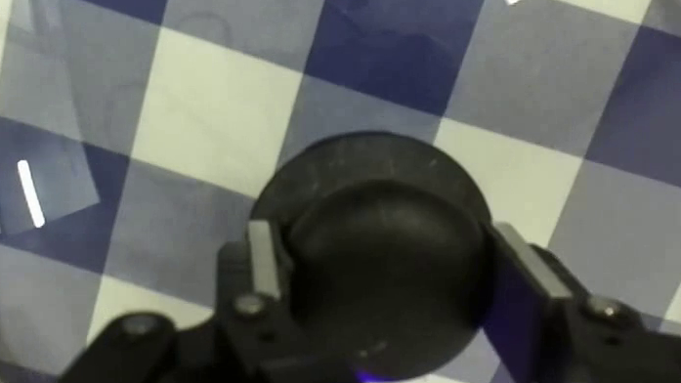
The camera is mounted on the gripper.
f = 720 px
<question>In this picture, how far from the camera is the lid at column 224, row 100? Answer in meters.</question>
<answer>0.210 meters</answer>
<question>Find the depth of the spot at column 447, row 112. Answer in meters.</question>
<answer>0.217 meters</answer>
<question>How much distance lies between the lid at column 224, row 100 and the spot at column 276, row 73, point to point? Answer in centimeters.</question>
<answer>1.7 centimeters</answer>
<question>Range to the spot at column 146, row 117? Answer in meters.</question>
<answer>0.210 meters</answer>
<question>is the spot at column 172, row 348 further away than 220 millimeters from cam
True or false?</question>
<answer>false</answer>
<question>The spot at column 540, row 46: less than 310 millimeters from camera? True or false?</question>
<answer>true</answer>
